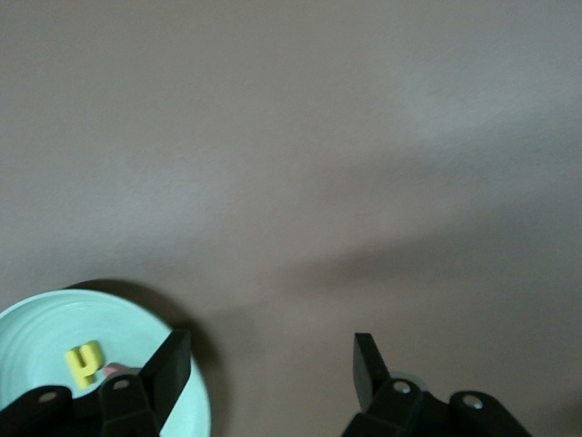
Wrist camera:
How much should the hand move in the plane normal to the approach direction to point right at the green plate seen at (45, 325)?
Left 19.3 cm / down 3.3 cm
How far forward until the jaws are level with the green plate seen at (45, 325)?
11.9 cm
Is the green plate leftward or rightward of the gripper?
Left
